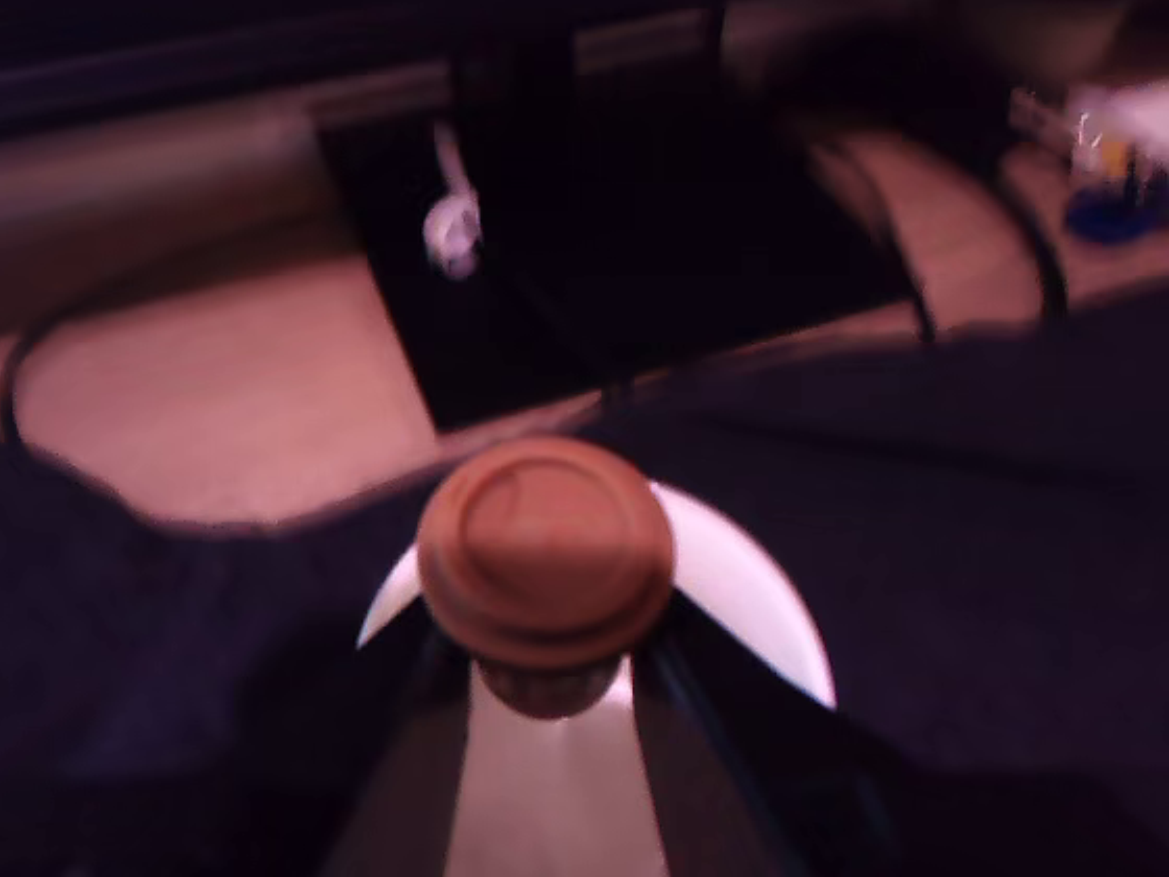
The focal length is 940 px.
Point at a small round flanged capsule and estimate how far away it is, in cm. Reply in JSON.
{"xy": [547, 556], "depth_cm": 10.6}
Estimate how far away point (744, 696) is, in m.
0.089
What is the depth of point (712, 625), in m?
0.107
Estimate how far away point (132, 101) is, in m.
0.216
